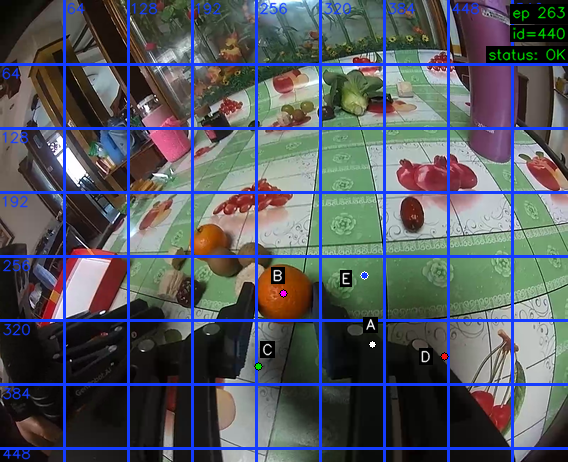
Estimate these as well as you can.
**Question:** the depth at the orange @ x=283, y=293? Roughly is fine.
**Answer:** That's 10 cm.

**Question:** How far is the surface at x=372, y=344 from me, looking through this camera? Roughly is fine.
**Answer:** Maybe 6 cm.

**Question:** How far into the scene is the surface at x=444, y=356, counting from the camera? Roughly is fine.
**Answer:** It's roughly 8 cm from the lens.

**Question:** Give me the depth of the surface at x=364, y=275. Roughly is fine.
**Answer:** The surface at x=364, y=275 sits about 14 cm away.

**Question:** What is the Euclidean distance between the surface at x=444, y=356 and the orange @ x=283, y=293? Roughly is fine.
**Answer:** Close to 10 cm.

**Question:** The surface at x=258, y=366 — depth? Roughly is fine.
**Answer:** I'd say 12 cm.

